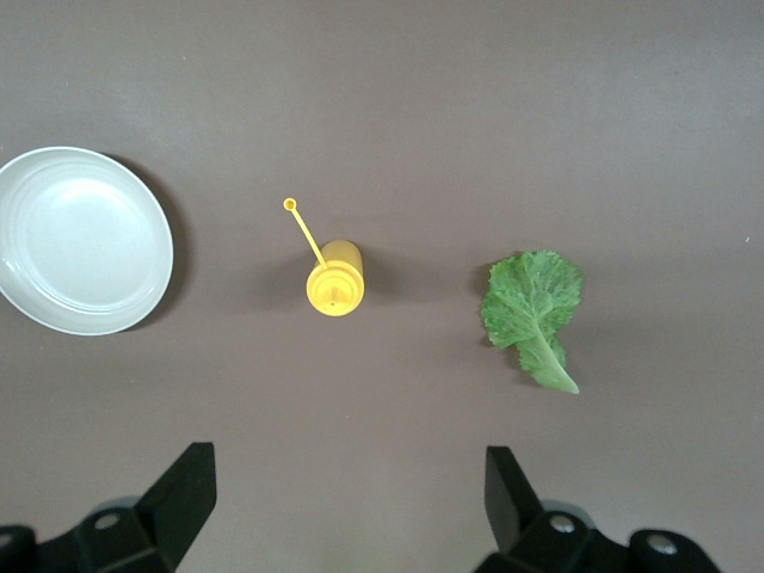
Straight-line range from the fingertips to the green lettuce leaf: 393 mm.
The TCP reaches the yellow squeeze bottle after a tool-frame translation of 26 mm left, 42 mm up and 213 mm forward.
